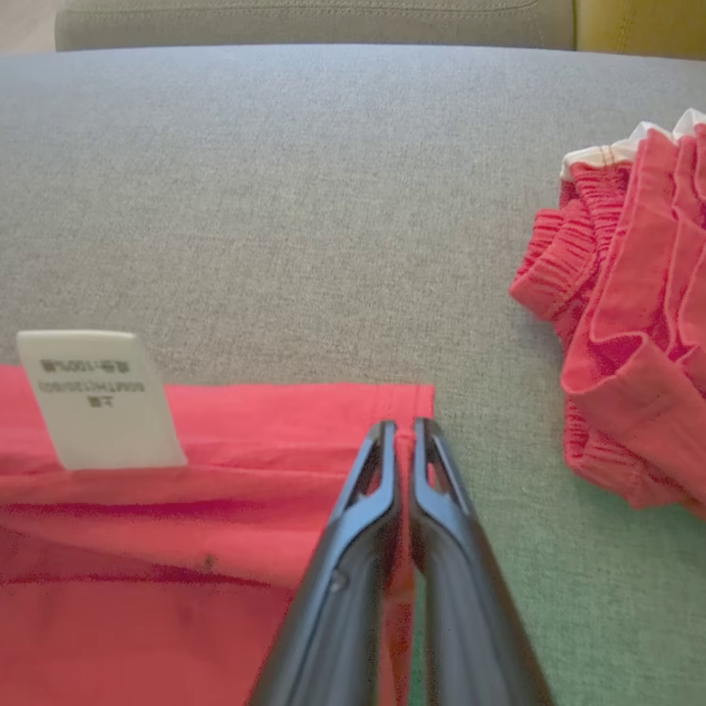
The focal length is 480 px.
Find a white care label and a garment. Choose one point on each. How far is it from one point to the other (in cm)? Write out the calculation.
White care label: pixel (93, 376), depth ≈ 9.2 cm
Garment: pixel (88, 586), depth ≈ 14.4 cm
Difference across the image ≈ 7.1 cm
Depth difference = 14.4 - 9.2 = 5.2 cm
Straight-line distance = √(difference across the image² + depth difference²) = √(7.1² + 5.2²) = 8.8 cm
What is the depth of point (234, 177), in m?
0.236
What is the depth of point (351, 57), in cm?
31.6
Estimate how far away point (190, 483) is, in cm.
12.3
